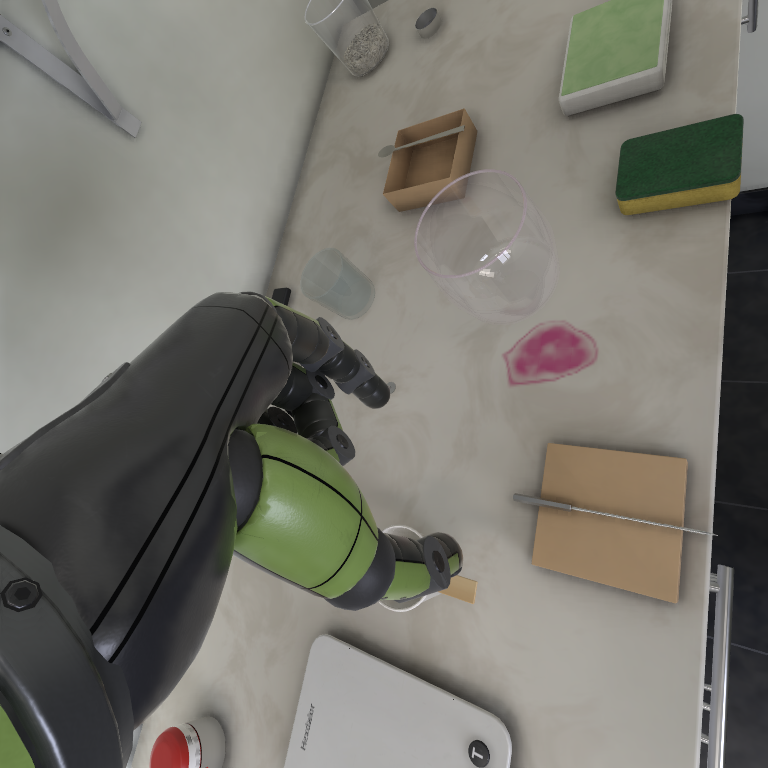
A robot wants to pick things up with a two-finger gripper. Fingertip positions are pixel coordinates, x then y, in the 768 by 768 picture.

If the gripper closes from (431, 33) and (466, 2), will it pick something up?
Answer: No

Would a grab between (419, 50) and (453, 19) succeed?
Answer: No

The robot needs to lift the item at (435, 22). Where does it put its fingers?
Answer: [[416, 44], [449, 13]]

